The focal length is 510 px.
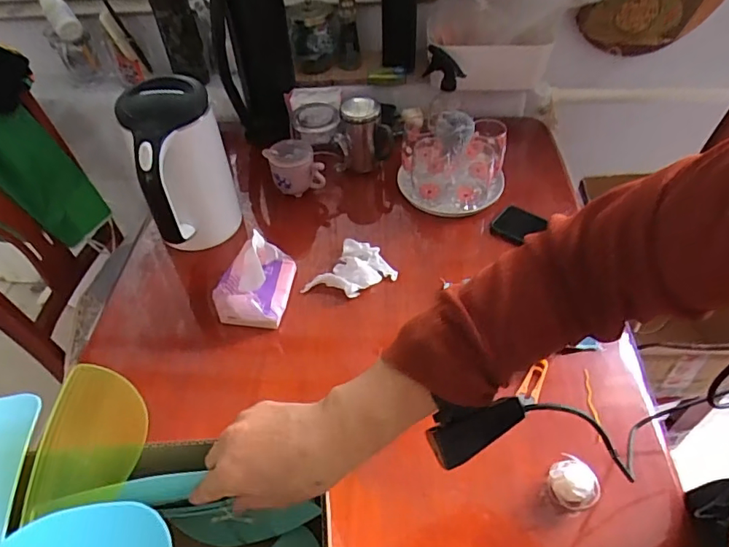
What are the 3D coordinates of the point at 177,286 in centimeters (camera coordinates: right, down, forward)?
(-30.0, 2.1, 81.2)

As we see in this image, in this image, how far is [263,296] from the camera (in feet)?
2.515

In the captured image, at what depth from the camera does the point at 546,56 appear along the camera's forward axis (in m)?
1.012

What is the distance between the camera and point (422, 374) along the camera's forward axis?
0.339 metres

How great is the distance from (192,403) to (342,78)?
0.766m

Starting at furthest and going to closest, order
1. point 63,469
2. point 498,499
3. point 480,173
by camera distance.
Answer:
point 480,173 → point 498,499 → point 63,469

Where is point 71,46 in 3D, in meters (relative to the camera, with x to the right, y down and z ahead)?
(-0.609, -0.472, 1.048)

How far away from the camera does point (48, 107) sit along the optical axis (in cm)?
109.8

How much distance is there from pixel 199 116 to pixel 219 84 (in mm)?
416

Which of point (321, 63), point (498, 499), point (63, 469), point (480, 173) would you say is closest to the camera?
point (63, 469)

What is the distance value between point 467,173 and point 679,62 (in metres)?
0.581

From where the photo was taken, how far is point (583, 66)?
1.077 meters

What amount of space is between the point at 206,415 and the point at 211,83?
0.751m

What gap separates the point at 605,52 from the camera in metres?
1.089

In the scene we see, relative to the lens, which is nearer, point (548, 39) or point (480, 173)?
point (480, 173)

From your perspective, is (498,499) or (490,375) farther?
(498,499)

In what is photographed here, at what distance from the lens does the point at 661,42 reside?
1093 millimetres

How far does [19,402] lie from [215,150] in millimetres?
475

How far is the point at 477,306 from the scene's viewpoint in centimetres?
34.7

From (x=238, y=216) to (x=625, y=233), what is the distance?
72.7 centimetres

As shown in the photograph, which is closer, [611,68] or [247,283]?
[247,283]

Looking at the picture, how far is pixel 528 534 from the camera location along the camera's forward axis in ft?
1.827

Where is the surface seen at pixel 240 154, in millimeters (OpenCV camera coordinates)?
(-300, -288, 1229)
